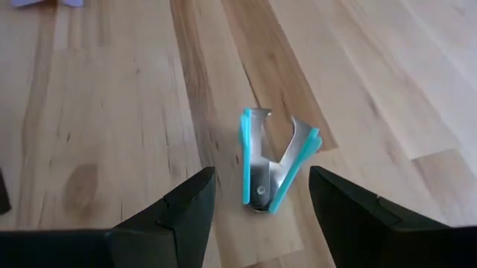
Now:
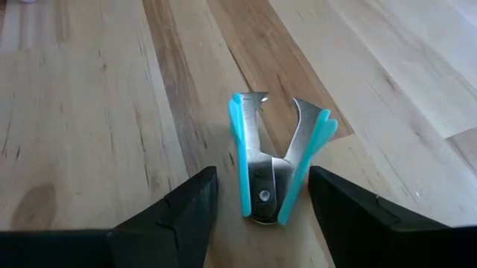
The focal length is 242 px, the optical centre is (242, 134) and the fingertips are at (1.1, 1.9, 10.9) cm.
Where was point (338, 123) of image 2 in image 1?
[323, 141]
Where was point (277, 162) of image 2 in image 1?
[273, 166]
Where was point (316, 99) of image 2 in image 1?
[310, 116]
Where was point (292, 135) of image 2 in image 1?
[287, 145]
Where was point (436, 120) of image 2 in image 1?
[406, 144]
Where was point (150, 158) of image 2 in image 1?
[172, 152]
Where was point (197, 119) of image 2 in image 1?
[212, 122]
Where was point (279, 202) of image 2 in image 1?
[272, 196]
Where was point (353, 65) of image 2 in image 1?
[346, 90]
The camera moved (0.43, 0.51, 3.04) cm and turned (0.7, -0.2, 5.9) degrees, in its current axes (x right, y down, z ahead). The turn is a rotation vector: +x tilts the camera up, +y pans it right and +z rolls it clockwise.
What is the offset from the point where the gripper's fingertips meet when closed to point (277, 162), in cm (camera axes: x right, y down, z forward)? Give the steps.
Same point in image 1: (273, 166)
Lens distortion: small
Corrected for the turn = (273, 166) rotated by (-0.7, 0.2, -5.9) degrees = (277, 166)
Disparity in y = 166 - 162 = 4 px, too small to triangulate
Depth by eye ≈ 11.2 cm
Right of the camera = (x - centre x) · depth / focal length = (277 - 242) · 11.2 / 242 = 1.6 cm
Down from the camera = (y - centre y) · depth / focal length = (162 - 134) · 11.2 / 242 = 1.3 cm
Offset = (right, down, depth) - fingertips = (1.6, 1.3, 11.2) - (1.1, 1.9, 10.9) = (0.5, -0.6, 0.3) cm
Would the fingertips close on that exact spot? yes
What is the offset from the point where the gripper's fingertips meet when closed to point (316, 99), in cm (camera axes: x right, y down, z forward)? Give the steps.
Same point in image 1: (310, 116)
Lens distortion: small
Corrected for the turn = (310, 116) rotated by (-0.7, 0.2, -5.9) degrees = (309, 112)
Disparity in y = 112 - 99 = 13 px
Pixels from centre = 112 - 134 = -22 px
Depth = (focal length · move down - pixels from centre · move ahead) / disparity = (242 · 0.51 - (-22) · 3.04) / 13 = (123.42 - (-66.88)) / 13 = 190.3 / 13 = 14.6 cm
Right of the camera = (x - centre x) · depth / focal length = (316 - 242) · 14.6 / 242 = 4.5 cm
Down from the camera = (y - centre y) · depth / focal length = (99 - 134) · 14.6 / 242 = -2.1 cm
Offset = (right, down, depth) - fingertips = (4.5, -2.1, 14.6) - (1.1, 1.9, 10.9) = (3.4, -4.0, 3.7) cm
Would the fingertips close on that exact spot? no
